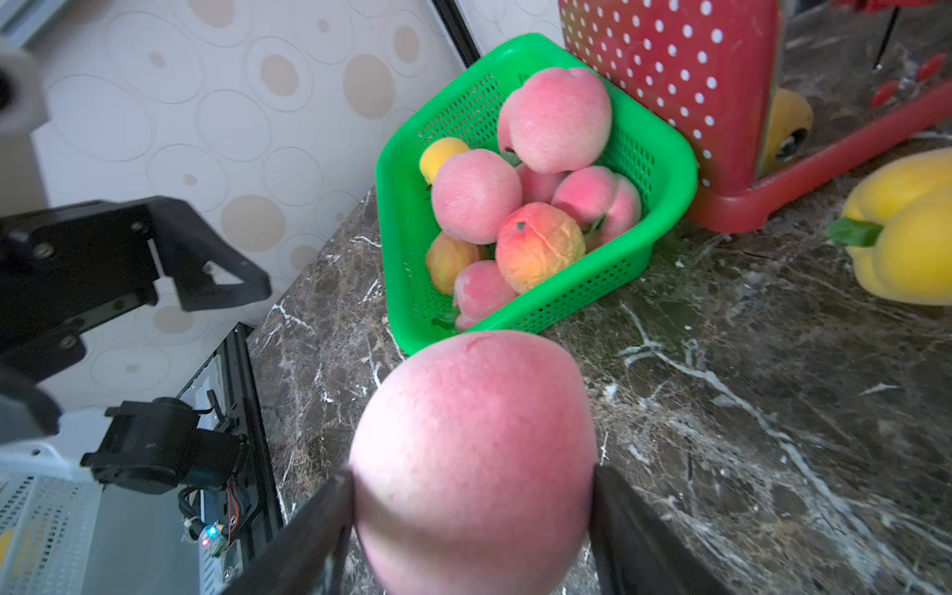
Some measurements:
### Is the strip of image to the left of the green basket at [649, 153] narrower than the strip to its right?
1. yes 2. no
2.

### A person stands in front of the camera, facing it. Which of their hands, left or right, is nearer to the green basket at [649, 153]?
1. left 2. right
1.

